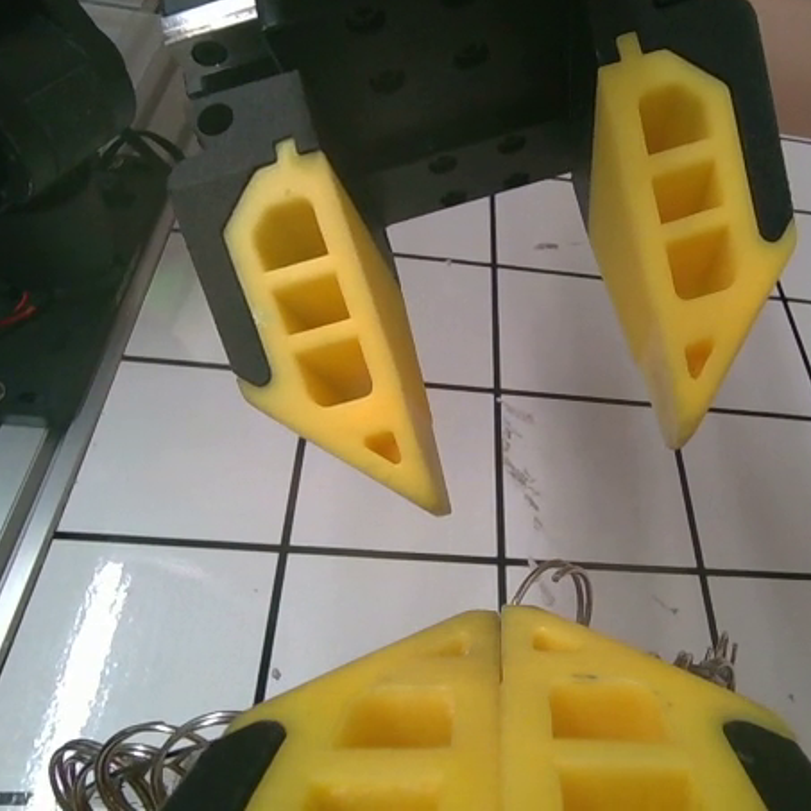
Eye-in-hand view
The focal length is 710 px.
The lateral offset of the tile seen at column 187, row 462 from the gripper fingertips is 0.146 m to the left.
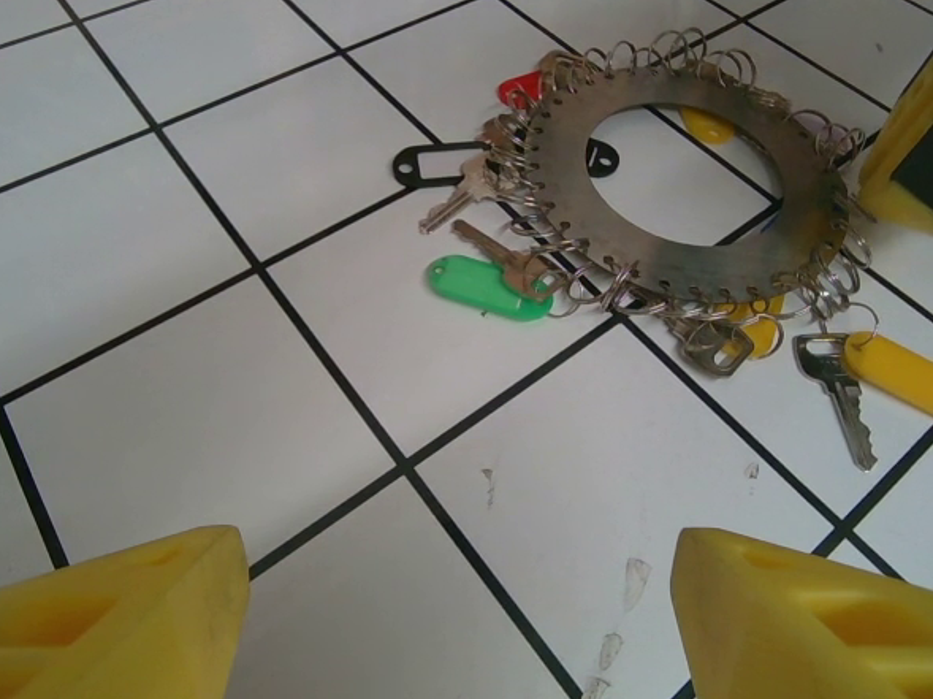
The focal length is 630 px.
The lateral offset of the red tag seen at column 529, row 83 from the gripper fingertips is 0.036 m to the right.
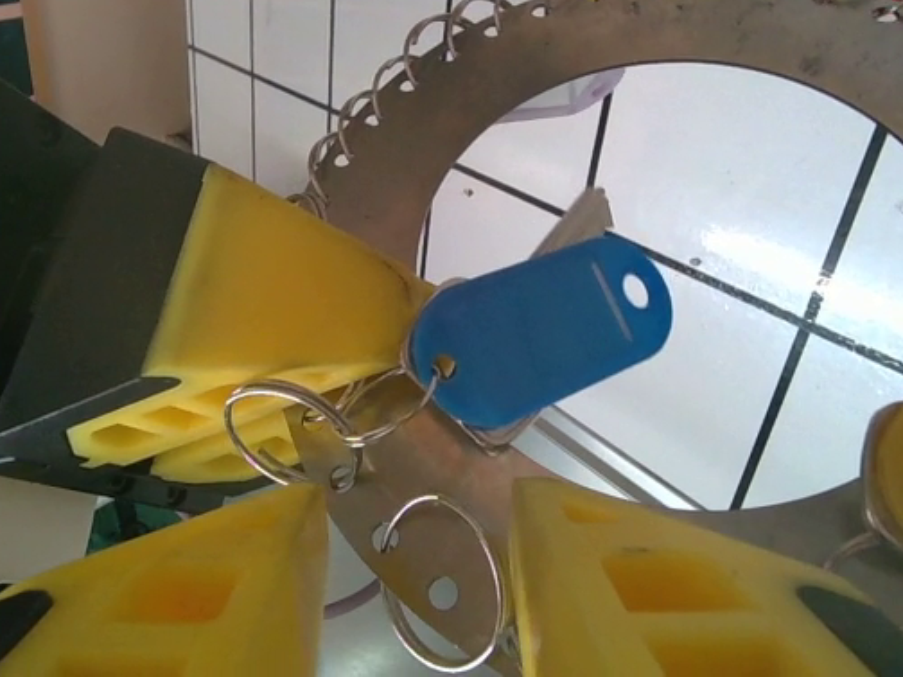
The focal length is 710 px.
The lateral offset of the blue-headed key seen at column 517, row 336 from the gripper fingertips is 0.015 m to the right.
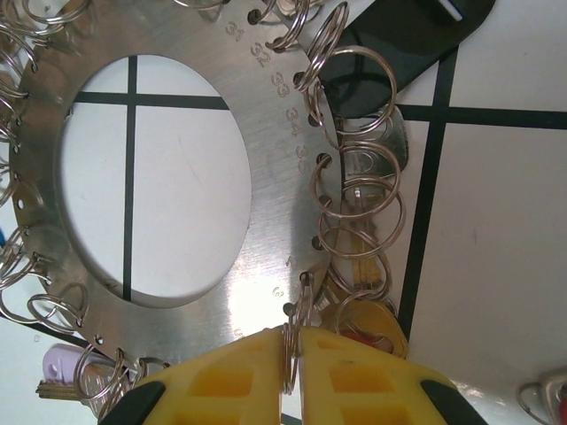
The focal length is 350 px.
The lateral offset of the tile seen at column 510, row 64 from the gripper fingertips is 0.051 m to the right.
